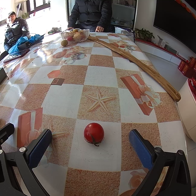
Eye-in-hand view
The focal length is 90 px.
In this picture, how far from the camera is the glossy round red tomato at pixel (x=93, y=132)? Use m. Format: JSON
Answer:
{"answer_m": 0.097}
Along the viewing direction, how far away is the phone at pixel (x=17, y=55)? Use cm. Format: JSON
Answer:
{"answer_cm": 29.8}
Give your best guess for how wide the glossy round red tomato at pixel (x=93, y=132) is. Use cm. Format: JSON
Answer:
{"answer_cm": 2.4}
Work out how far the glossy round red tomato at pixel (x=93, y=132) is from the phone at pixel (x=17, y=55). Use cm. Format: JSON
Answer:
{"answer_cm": 48.4}
